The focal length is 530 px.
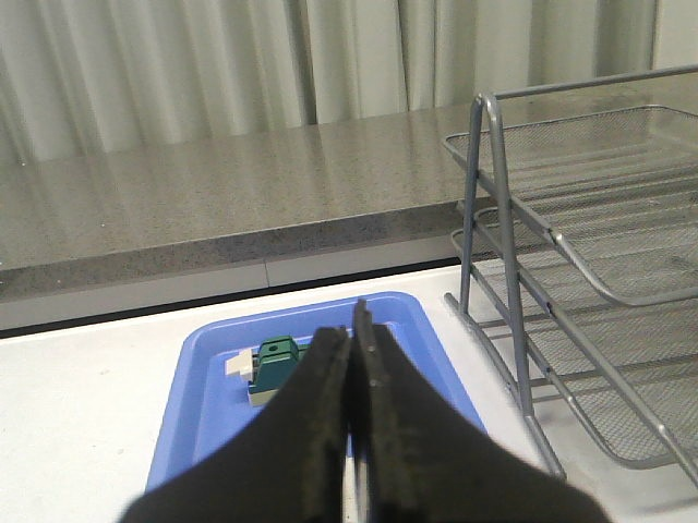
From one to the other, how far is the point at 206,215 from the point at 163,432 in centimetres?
36.3

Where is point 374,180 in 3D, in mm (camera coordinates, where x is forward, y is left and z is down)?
(831, -38, -89)

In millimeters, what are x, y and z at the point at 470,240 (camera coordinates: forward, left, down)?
(547, -123, 3)

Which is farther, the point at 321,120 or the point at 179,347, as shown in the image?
the point at 321,120

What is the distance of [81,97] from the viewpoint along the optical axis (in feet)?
3.923

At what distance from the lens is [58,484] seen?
0.463 m

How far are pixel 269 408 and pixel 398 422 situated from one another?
2.1cm

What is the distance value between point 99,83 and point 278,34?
1.327 ft

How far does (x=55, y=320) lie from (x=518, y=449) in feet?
1.966

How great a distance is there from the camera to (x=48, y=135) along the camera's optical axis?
1213 mm

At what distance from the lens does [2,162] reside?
124.4 centimetres

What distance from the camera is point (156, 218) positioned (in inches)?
30.80

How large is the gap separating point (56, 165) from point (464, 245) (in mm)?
1007

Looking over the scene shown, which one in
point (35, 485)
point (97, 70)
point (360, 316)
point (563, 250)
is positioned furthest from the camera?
point (97, 70)

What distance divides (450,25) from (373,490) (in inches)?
49.21

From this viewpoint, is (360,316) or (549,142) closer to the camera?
(360,316)

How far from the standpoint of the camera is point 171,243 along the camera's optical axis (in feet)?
2.244

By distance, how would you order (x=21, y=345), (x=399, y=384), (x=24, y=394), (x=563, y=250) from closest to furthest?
(x=399, y=384), (x=563, y=250), (x=24, y=394), (x=21, y=345)

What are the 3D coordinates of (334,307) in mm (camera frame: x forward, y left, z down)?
(612, 18, 81)

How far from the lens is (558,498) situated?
6.2 centimetres

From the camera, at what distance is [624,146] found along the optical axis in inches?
24.46

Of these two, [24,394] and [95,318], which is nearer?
[24,394]

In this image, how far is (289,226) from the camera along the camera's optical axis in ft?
2.280
